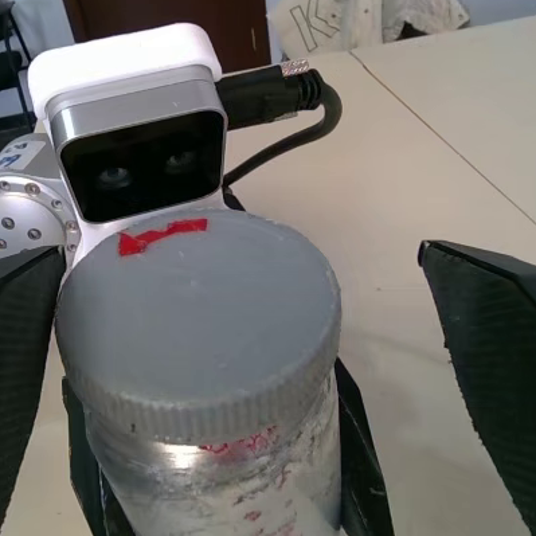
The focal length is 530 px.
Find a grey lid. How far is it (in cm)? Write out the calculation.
Position in the image: (199, 339)
Opposite edges: (57, 327), (339, 327)
Span in the image = 339 - 57 = 282 px
Real span ≈ 4.5 cm
Distance = focal length * real span / span in the image = 530 * 4.5 / 282 = 8.5 cm
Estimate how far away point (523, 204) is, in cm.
36.2
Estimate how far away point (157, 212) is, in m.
0.15
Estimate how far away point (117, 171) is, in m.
0.13
